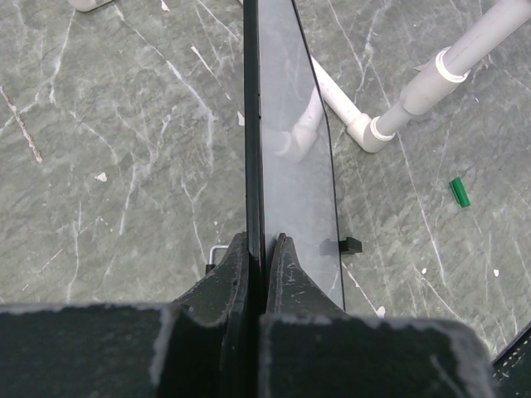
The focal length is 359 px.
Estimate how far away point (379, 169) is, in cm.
47.6
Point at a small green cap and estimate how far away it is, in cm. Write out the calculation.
Location: (460, 192)
Edges: (454, 179), (466, 206)
Apparent size = sqrt((466 - 454)^2 + (206 - 179)^2) = 30 px
True size ≈ 4.0 cm
Depth = focal length * true size / apparent size = 359 * 4.0 / 30 = 47.9 cm
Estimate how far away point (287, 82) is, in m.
0.196
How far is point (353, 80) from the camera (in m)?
0.510
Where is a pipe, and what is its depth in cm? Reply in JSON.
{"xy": [429, 90], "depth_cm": 34.5}
